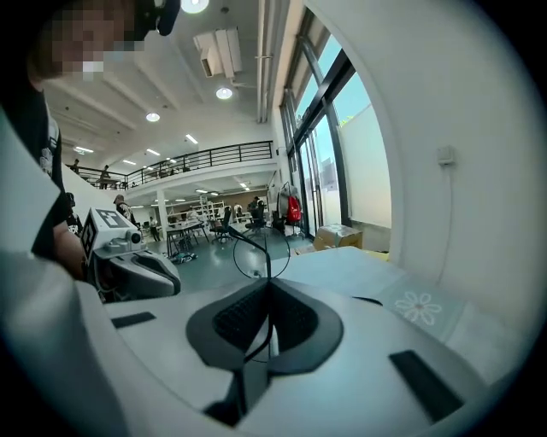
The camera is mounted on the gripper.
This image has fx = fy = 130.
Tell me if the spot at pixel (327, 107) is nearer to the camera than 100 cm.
No

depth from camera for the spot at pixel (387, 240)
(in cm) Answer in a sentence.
The distance from the camera to the spot at pixel (387, 240) is 120 cm.

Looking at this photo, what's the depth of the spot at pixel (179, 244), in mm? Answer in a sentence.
The range from the camera to the spot at pixel (179, 244) is 3183 mm.

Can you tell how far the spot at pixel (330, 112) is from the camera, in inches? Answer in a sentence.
The spot at pixel (330, 112) appears at a camera distance of 59 in.

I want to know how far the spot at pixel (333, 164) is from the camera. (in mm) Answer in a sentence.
Measured from the camera, the spot at pixel (333, 164) is 1810 mm away.

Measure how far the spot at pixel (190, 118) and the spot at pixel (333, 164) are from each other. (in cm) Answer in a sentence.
The segment joining the spot at pixel (190, 118) and the spot at pixel (333, 164) has a length of 544 cm.

